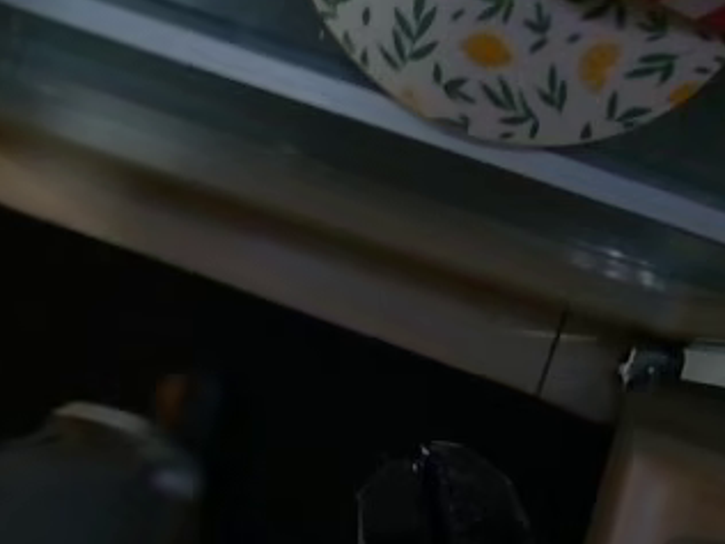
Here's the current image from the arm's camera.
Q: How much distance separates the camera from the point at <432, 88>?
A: 0.290 m.
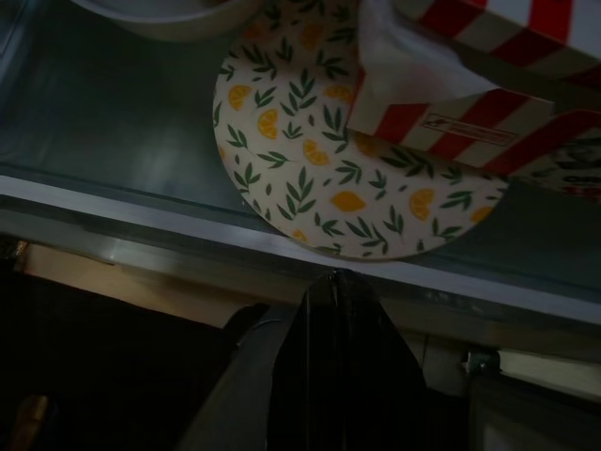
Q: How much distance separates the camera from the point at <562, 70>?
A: 0.113 m.
